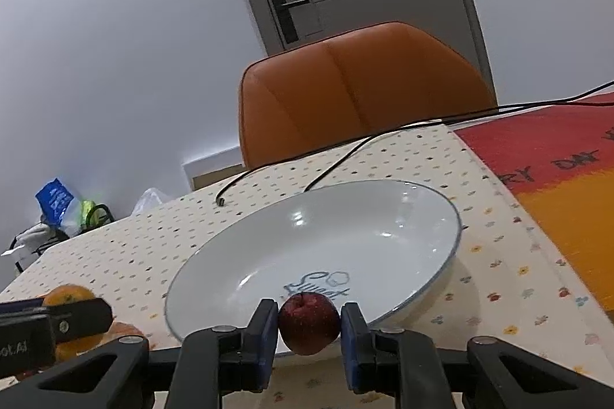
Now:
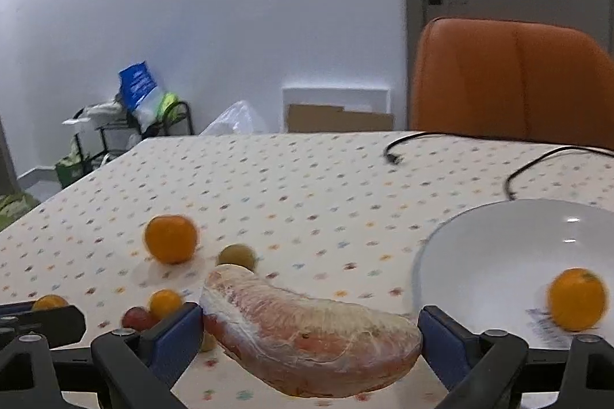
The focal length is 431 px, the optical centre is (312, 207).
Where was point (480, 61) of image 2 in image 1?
[298, 88]
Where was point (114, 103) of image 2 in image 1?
[41, 224]
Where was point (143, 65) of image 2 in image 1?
[56, 182]
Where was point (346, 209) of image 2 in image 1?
[172, 255]
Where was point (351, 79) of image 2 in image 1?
hidden
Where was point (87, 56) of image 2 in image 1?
[6, 186]
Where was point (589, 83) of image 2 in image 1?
[412, 66]
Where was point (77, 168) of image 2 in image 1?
hidden
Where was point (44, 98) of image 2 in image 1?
out of view
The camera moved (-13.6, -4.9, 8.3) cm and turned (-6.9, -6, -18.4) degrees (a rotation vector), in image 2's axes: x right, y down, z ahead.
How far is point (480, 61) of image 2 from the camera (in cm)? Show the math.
Same point in image 1: (298, 88)
Lens distortion: too large to triangulate
Estimated depth: about 62.2 cm
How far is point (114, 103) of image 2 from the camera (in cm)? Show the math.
Same point in image 1: (41, 224)
Lens distortion: too large to triangulate
Estimated depth: about 192.0 cm
